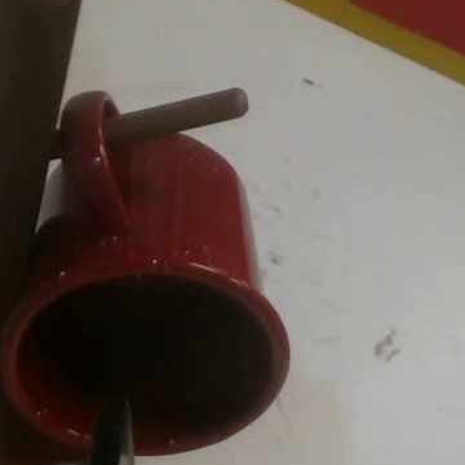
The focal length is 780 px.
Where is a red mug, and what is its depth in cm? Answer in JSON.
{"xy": [143, 308], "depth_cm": 33.7}
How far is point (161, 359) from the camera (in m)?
0.321
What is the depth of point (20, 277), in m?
0.286
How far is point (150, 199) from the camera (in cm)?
26.6
